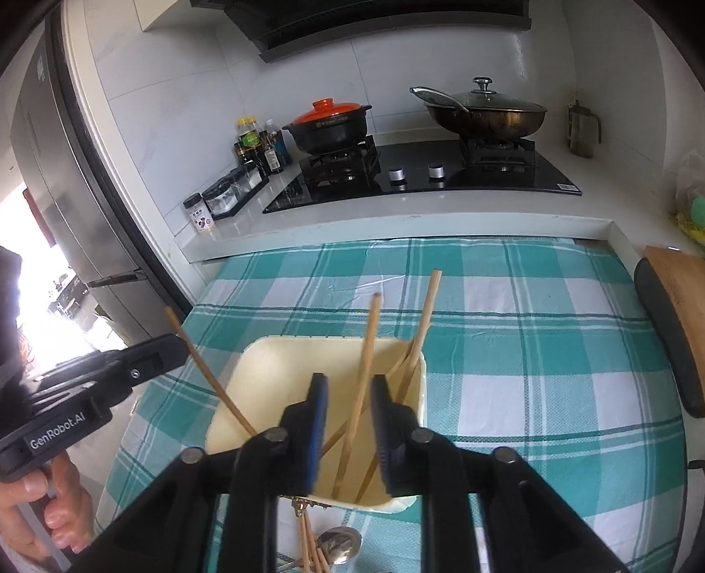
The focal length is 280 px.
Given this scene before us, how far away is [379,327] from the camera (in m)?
0.381

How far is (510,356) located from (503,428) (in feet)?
0.308

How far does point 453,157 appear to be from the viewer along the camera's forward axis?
0.654 meters

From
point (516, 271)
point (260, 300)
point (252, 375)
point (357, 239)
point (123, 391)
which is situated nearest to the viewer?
point (123, 391)

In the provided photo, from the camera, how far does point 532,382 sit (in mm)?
260

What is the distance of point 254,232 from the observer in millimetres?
590

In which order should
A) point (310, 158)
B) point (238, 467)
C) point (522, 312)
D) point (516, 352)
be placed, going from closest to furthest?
point (238, 467), point (516, 352), point (522, 312), point (310, 158)

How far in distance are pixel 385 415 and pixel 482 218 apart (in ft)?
1.471

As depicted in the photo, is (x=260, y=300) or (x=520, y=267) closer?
(x=520, y=267)

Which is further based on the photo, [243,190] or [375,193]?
[243,190]

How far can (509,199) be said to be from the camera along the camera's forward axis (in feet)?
1.489

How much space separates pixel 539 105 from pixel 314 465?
0.792 meters

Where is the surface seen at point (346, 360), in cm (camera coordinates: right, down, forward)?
(-0.5, 6.2, 22.8)

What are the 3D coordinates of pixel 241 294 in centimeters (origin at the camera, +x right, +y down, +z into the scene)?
(-22.2, 1.4, 52.6)

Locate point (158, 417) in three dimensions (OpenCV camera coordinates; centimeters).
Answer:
(-32.4, 21.1, 33.9)

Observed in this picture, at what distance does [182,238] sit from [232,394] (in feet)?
2.096

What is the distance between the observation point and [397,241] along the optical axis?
0.509 m

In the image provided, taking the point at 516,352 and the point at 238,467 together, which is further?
the point at 516,352

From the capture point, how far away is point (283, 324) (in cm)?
43.2

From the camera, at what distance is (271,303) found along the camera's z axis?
0.479 meters

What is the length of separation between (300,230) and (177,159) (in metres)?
0.488

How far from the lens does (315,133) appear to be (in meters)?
0.629

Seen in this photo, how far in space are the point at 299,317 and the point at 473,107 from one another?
0.542 m
